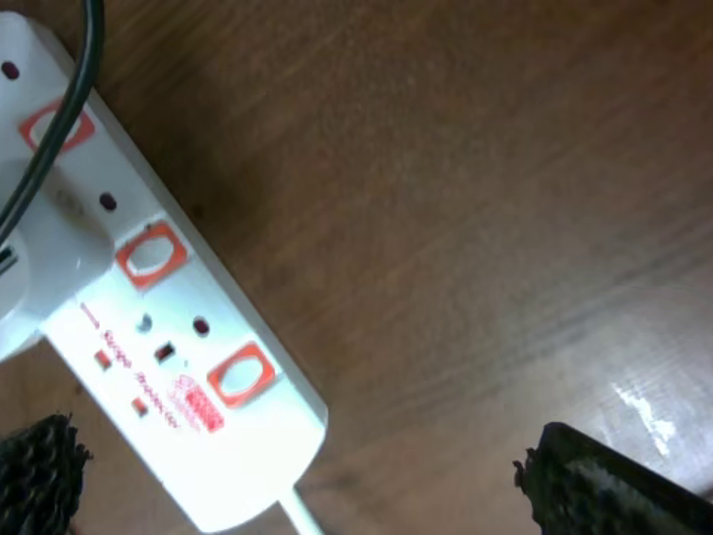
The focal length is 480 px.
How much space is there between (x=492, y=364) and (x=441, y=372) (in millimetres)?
20

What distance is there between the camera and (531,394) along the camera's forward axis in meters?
0.200

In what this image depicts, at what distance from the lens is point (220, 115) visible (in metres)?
0.182

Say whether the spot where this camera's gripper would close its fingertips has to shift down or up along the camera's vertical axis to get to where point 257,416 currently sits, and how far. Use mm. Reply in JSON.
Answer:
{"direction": "down", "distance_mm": 20}

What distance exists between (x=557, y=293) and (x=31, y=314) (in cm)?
18.4

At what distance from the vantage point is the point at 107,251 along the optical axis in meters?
0.152

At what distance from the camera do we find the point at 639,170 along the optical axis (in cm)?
18.6

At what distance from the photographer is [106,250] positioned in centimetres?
15.0

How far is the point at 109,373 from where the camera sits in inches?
6.76

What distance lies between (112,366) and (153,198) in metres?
0.065

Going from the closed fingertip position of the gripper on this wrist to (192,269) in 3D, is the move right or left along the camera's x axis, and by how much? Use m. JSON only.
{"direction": "left", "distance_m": 0.050}

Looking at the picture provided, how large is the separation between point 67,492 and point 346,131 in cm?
14.5

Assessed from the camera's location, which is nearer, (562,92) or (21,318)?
(21,318)

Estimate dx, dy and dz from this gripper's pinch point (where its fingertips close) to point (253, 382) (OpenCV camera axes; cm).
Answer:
(-2.8, 0.8, 7.9)

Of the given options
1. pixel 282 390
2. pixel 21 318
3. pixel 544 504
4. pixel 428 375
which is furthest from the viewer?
pixel 428 375

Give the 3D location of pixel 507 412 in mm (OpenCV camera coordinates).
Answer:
(60, 58, 201)

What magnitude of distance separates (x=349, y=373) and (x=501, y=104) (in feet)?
0.388

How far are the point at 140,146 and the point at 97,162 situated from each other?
0.027m

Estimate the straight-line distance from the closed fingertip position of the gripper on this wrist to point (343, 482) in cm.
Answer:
12.6

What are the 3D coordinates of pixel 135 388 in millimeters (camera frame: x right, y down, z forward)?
(-82, 45, 172)

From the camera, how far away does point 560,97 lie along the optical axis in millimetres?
181

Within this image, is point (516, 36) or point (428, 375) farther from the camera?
point (428, 375)

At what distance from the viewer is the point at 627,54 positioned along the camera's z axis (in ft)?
0.588

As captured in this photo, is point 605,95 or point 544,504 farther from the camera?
point 605,95

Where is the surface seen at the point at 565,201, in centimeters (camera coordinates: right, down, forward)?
(7.7, -2.5, 18.7)

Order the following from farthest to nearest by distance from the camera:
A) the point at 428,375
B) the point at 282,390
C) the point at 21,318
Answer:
the point at 428,375, the point at 282,390, the point at 21,318

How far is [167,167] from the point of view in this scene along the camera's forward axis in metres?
0.185
